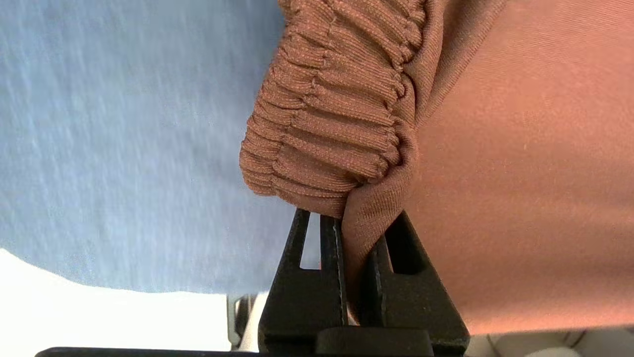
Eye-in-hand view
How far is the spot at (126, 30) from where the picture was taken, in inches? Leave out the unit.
4.6
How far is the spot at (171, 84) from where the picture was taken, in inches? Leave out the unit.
5.1
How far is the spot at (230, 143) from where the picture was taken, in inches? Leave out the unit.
5.7
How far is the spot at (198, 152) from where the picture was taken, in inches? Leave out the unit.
5.8
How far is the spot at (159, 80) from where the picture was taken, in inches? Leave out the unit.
5.1
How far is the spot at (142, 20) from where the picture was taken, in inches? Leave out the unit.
4.6
